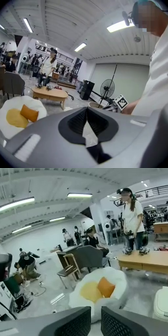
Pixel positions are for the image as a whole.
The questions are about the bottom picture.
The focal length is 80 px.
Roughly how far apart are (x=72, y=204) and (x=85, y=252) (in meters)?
4.426

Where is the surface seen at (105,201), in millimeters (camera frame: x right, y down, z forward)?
(1239, -3186, 4863)

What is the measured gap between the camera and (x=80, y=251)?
4.517 ft

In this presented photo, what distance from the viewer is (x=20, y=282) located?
3220 millimetres

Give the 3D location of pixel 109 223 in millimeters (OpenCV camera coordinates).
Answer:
(1271, -1488, 4079)

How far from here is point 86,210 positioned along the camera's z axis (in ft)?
18.532

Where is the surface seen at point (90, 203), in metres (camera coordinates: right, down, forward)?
(0.307, -3.006, 5.001)

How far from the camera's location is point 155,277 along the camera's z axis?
43.36 inches

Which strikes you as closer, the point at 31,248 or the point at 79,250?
the point at 79,250

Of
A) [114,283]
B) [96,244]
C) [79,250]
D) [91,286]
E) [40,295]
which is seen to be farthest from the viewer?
[96,244]

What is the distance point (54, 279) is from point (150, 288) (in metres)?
2.565

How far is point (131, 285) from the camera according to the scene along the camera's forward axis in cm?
117.1

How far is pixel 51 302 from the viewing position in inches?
57.82

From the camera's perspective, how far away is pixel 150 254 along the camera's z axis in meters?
1.056

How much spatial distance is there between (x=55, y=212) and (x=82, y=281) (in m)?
5.083

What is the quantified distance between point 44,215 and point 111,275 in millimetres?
5353

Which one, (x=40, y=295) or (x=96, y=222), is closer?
(x=40, y=295)

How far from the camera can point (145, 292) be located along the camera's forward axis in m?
0.918

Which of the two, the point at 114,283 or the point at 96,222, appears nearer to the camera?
the point at 114,283

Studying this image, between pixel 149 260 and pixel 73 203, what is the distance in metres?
4.803

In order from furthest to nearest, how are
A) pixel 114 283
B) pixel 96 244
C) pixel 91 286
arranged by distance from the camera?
pixel 96 244, pixel 91 286, pixel 114 283

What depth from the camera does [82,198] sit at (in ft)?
14.318

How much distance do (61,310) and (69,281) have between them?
931 mm
